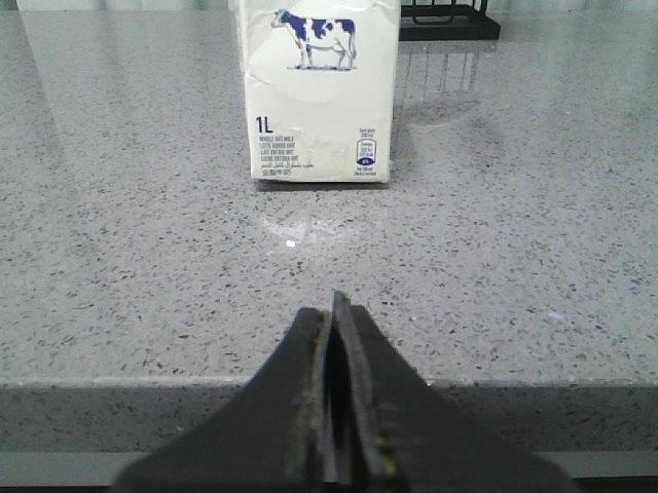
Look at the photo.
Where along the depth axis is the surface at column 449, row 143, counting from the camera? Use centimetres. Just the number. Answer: 32.8
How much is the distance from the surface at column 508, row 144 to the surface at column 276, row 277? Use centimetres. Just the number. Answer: 19.4
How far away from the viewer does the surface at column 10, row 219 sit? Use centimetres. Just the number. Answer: 25.1
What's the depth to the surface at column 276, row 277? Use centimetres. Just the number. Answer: 21.3
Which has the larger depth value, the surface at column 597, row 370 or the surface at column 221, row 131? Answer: surface at column 221, row 131
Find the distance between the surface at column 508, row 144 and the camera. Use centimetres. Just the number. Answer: 32.7
